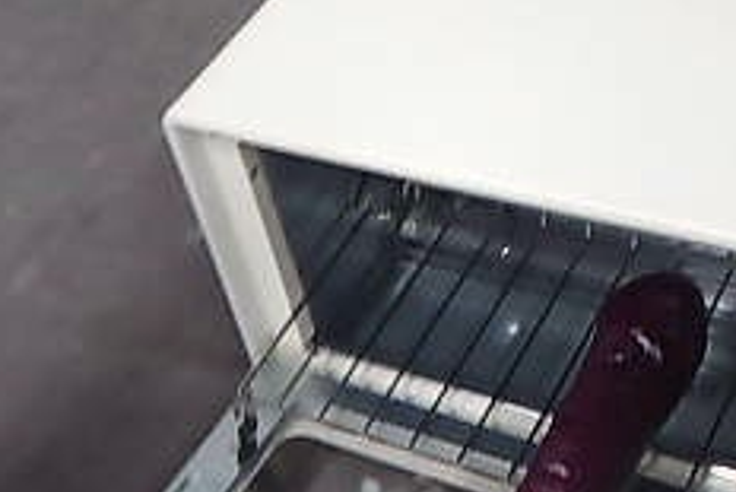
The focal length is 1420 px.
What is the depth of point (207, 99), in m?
0.605
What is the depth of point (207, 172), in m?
0.620
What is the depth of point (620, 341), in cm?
58.1
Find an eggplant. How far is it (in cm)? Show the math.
Pixel: (648, 334)
Opposite edges: (552, 423), (635, 462)
Apparent span = √((635 − 552)² + (462 − 423)²) = 92 px
Actual span ≈ 3.6 cm
Depth = focal length × actual span / apparent span = 1420 × 3.6 / 92 = 55.6 cm
